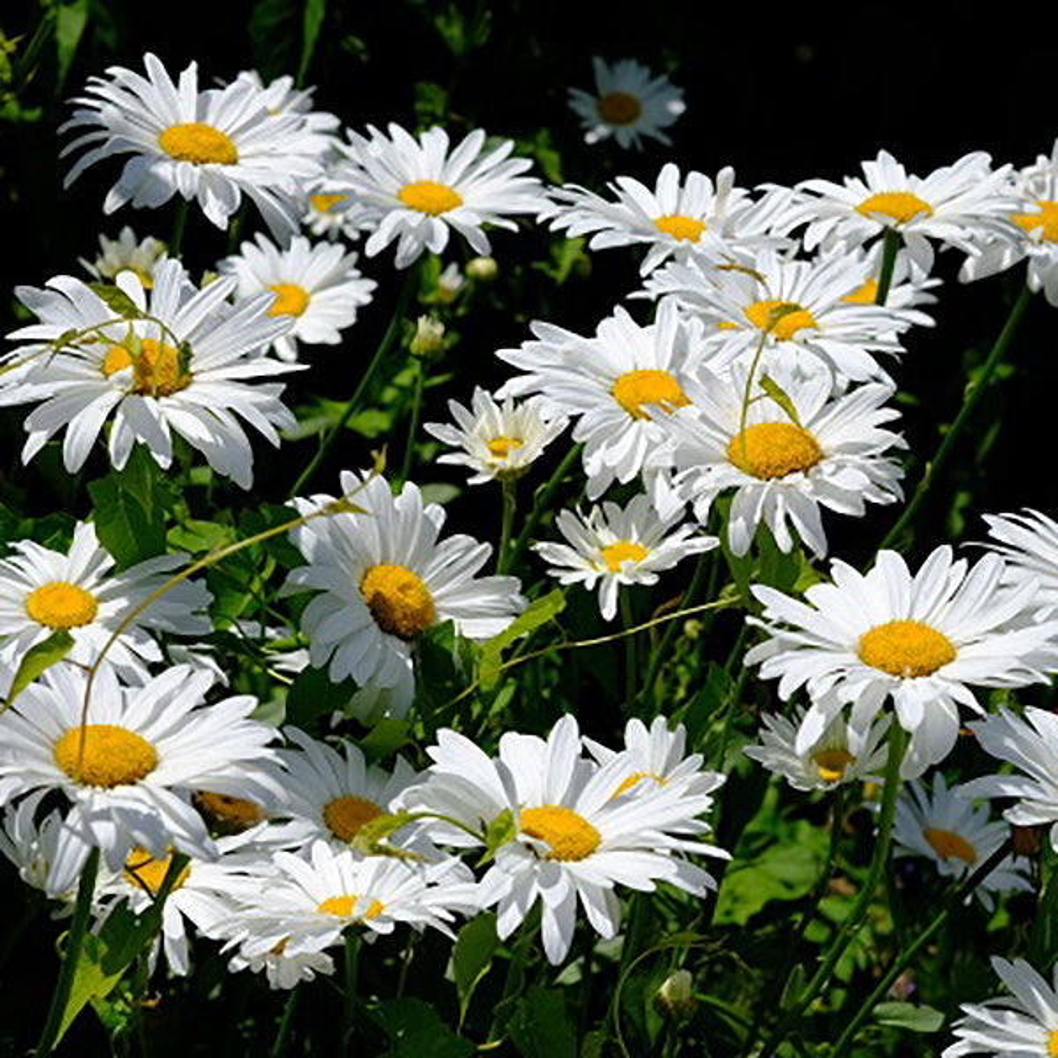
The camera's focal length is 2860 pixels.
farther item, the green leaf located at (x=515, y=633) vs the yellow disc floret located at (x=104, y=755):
green leaf
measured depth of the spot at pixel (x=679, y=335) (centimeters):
80
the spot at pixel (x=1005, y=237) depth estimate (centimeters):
86
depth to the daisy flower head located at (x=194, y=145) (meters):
0.85
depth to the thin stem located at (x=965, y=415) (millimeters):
842
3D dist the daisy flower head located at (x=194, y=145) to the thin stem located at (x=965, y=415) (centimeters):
24
